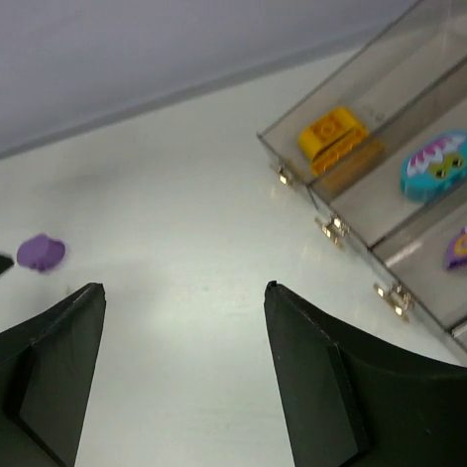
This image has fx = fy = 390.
If the photo were cut along a vertical line running between the teal brick at (438, 166) and the orange brick at (332, 136), which piece would hold the teal brick at (438, 166), the right or left one?
Answer:
Right.
Exchanging the teal brick at (438, 166) with the orange brick at (332, 136), does the orange brick at (332, 136) travel toward the image's right or left side?
Answer:
Right.
